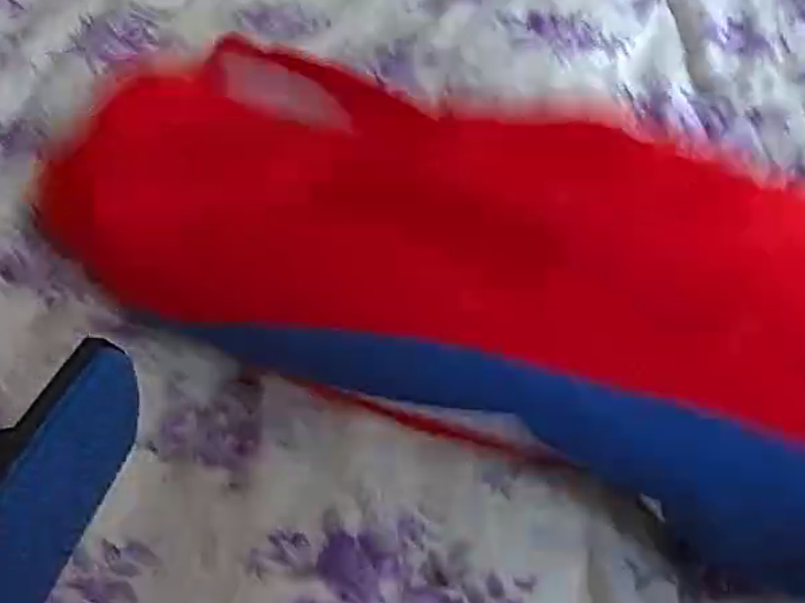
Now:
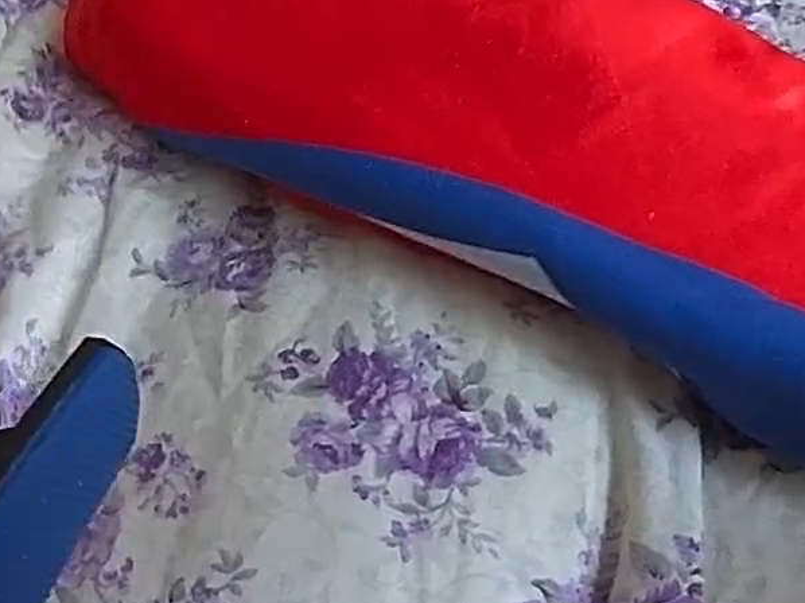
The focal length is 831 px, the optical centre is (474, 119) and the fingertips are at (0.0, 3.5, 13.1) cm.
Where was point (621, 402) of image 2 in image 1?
[599, 568]
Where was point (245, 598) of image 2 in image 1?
out of view
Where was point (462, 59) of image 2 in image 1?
[440, 227]
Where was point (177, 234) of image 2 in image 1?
[165, 406]
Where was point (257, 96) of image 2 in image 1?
[239, 279]
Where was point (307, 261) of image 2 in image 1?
[293, 439]
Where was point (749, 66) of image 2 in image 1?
[728, 200]
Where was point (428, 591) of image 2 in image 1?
out of view
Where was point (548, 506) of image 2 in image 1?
out of view
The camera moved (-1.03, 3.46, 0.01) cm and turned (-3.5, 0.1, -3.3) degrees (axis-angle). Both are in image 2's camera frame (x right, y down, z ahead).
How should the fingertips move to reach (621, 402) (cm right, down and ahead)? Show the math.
In image 1: (599, 568)
Lens distortion: too large to triangulate
Estimated depth ≈ 19.5 cm
Right of the camera ≈ 3.6 cm
Down from the camera ≈ 7.0 cm
Offset = (right, down, depth) - fingertips = (3.6, 7.0, 19.5) - (0.0, 3.5, 13.1) = (3.6, 3.5, 6.4) cm
Is that point where the fingertips would close? no
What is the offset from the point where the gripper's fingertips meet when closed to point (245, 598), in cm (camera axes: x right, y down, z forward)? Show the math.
In image 1: out of view, so can't triangulate
Estimated depth ≈ 14.5 cm
Right of the camera ≈ -4.7 cm
Down from the camera ≈ 9.8 cm
Offset = (right, down, depth) - fingertips = (-4.7, 9.8, 14.5) - (0.0, 3.5, 13.1) = (-4.7, 6.3, 1.4) cm
Is that point where the fingertips would close? no
